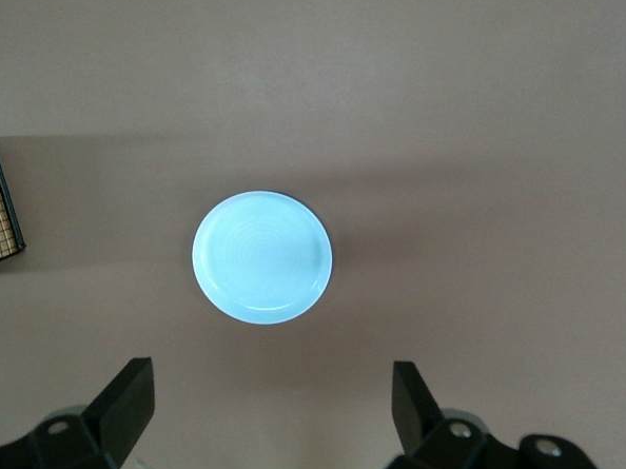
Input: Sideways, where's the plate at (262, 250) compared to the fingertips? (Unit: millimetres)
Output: Left 42 mm.
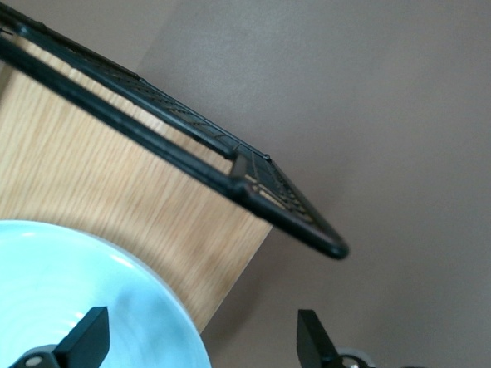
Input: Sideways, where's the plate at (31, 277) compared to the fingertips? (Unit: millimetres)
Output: Left 91 mm.
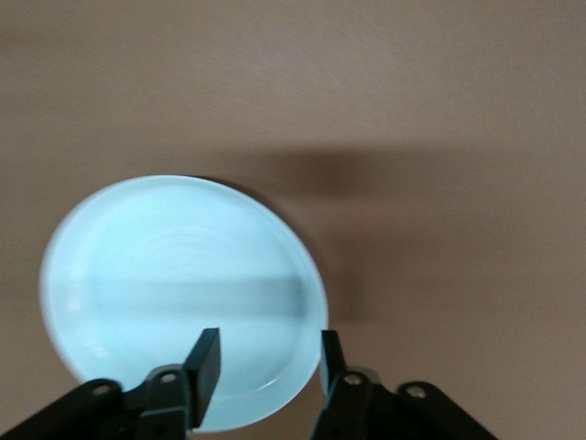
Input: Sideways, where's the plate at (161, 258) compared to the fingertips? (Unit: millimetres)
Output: Left 79 mm.
